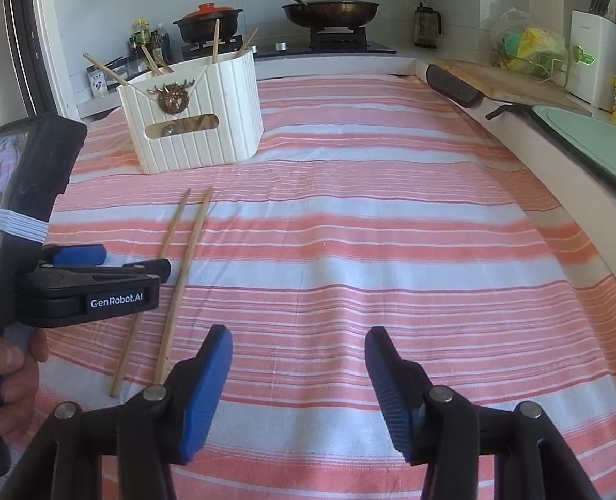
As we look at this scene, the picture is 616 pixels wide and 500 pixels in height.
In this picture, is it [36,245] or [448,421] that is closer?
[448,421]

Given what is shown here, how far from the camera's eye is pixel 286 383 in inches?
6.23

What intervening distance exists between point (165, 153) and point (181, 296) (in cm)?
22.4

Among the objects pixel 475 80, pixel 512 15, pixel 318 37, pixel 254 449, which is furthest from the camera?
pixel 318 37

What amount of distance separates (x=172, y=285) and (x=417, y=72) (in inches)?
30.44

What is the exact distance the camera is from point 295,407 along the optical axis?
0.481 ft

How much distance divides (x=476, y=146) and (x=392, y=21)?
3.486 feet

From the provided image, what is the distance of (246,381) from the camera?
0.16m

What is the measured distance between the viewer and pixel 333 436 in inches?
5.21

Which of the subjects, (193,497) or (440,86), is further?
(440,86)

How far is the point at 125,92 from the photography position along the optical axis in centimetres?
29.2

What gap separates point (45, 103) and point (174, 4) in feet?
2.41

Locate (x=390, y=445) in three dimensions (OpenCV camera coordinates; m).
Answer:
(0.040, 0.093, 0.127)

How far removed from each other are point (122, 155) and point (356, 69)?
0.59m

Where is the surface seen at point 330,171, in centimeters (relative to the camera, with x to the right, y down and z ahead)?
(2.5, -8.3, 32.8)

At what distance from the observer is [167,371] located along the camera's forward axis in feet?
0.54

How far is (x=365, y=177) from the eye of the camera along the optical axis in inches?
12.40

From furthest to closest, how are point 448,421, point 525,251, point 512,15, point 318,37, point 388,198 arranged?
point 318,37
point 512,15
point 388,198
point 525,251
point 448,421

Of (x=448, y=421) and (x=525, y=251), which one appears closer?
(x=448, y=421)

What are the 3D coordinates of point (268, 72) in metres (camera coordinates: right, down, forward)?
(-0.098, -0.459, 0.724)

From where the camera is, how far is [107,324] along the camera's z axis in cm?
19.0

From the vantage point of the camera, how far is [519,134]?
30.9 cm

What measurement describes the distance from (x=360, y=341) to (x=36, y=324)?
0.552 feet
